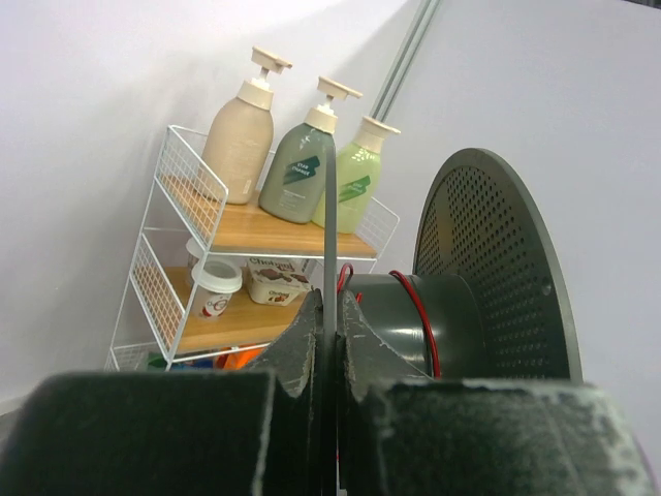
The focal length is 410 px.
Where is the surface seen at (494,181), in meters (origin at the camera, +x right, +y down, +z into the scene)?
(0.071, -0.030, 0.182)

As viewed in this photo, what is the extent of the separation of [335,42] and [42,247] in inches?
22.52

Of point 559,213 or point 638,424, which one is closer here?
point 638,424

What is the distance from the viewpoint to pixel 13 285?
548mm

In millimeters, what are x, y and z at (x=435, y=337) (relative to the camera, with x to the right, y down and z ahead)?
(48, 43, 196)

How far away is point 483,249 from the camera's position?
19.1 centimetres

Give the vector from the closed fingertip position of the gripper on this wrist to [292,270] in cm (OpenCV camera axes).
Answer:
(-7.8, 1.9, 59.2)

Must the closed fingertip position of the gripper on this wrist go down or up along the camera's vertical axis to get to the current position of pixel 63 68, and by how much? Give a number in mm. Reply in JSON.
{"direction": "up", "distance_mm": 227}

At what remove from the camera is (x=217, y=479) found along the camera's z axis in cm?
3.7

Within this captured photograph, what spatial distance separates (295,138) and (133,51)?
0.228 m

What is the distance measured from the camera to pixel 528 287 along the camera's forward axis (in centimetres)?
15.9

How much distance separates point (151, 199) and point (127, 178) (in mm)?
44

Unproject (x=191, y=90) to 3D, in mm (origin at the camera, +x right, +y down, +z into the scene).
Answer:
(-211, -230, 584)

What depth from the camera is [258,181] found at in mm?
656

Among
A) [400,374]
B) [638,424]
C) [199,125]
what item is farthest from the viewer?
[199,125]

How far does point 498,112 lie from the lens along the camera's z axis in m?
0.780

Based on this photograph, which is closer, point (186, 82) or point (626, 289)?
point (186, 82)

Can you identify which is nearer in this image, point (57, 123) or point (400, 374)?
point (400, 374)

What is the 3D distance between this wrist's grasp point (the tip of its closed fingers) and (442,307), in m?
0.078

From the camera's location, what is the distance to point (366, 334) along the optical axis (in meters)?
0.102

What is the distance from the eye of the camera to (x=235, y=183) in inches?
21.95

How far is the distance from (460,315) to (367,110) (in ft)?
2.525

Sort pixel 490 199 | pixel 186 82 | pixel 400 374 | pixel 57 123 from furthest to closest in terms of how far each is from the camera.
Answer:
pixel 186 82 → pixel 57 123 → pixel 490 199 → pixel 400 374

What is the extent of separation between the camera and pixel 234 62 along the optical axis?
610mm

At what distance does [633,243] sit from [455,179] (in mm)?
618

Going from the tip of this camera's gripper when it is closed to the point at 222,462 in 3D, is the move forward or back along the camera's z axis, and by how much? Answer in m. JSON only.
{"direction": "back", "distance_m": 0.111}

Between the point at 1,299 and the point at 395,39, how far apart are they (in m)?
0.822
